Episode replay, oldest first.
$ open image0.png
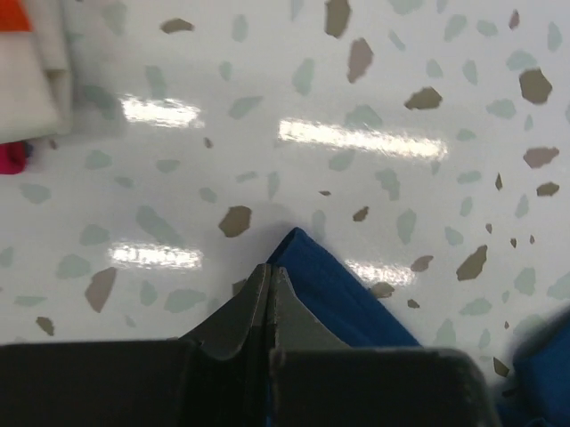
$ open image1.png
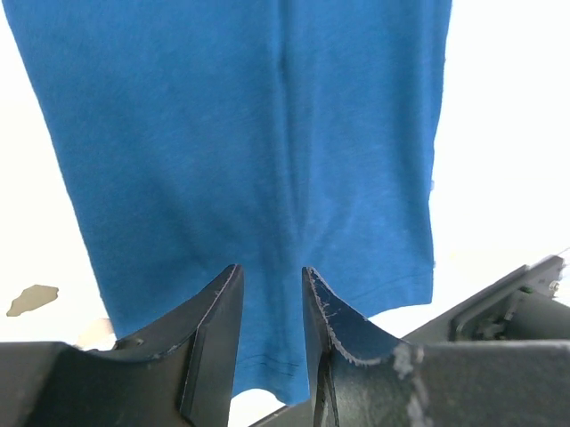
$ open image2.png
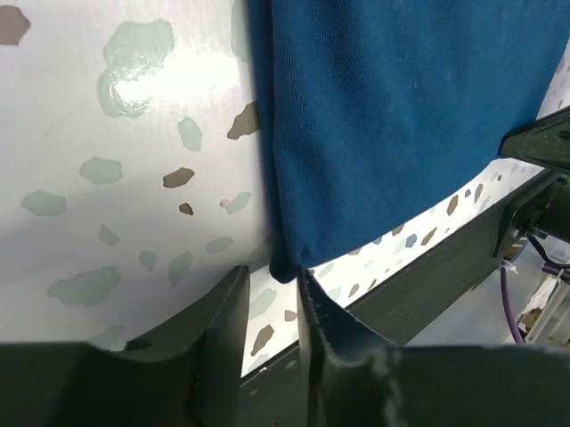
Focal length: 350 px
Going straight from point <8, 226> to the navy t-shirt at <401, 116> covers 15.2 centimetres.
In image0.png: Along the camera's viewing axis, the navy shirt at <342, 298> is 19.5 centimetres out.
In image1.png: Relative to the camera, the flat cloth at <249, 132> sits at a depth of 16.0 centimetres.
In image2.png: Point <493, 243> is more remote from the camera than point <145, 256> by 26.1 centimetres.
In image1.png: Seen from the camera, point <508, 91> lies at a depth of 26.2 centimetres.
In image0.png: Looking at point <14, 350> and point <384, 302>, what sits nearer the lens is point <14, 350>.
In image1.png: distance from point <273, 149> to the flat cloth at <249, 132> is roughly 1.5 centimetres
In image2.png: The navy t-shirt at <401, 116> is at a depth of 16.1 centimetres.
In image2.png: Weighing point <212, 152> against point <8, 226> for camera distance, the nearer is point <8, 226>.
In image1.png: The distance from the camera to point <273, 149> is 16.8 centimetres.
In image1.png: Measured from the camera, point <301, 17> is 15.2 centimetres away.
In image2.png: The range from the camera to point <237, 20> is 10.0 centimetres.
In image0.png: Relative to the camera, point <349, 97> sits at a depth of 17.3 centimetres.
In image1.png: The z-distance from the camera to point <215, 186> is 16.1 centimetres.
